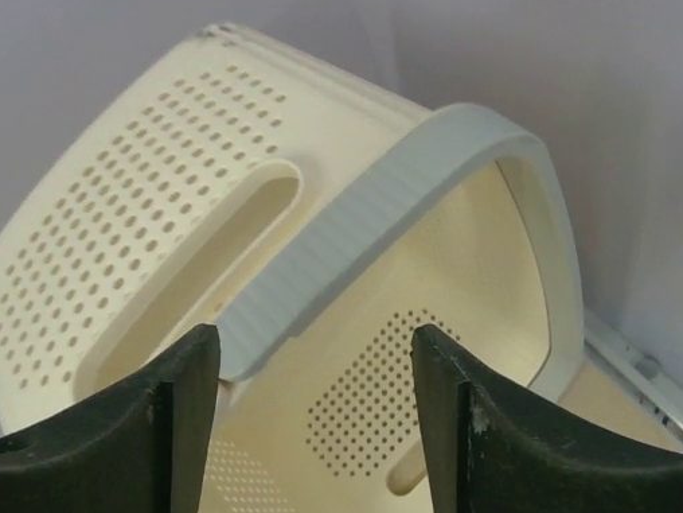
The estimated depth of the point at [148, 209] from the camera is 23.5 cm.
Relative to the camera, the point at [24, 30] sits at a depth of 33.1 cm.
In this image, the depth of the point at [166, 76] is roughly 28.8 cm.
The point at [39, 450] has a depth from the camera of 6.9 cm.
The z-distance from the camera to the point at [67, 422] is 8.4 cm.
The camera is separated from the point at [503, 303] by 48.3 cm.
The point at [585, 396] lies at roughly 49.6 cm from the camera.
